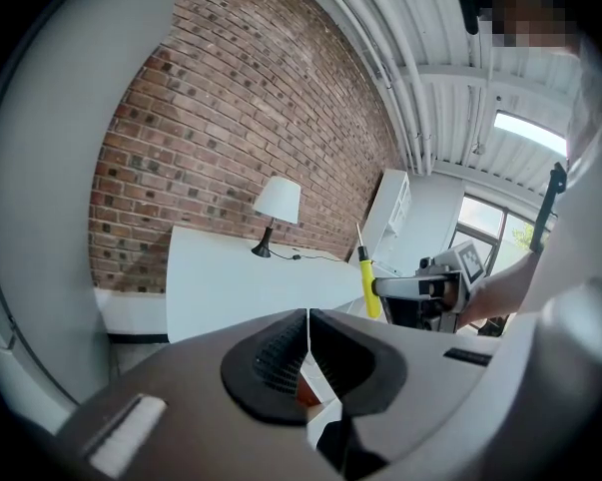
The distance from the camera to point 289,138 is 78.7 centimeters.
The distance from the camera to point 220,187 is 66.7 centimeters.
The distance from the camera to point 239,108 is 54.9 centimeters.
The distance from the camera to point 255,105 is 58.6 centimeters.
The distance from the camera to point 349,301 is 59.9 centimeters.
